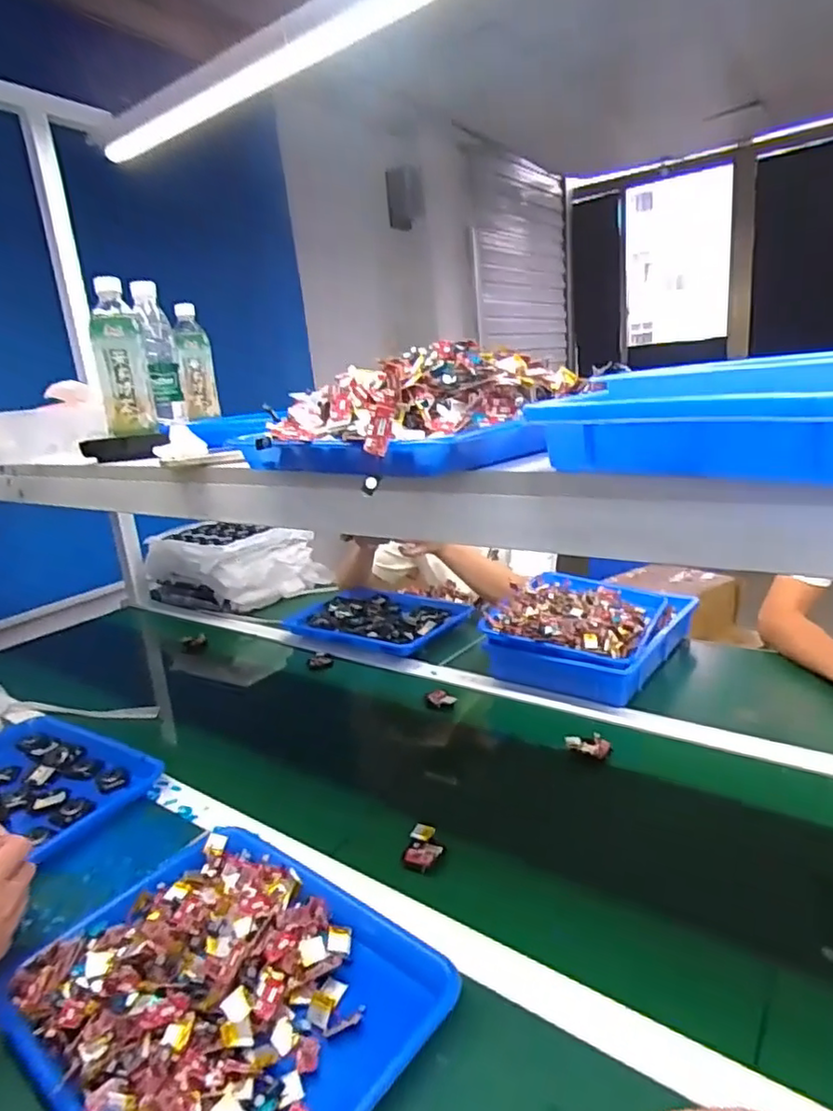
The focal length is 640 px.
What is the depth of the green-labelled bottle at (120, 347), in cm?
79.2
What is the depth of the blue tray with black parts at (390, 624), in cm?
123.8
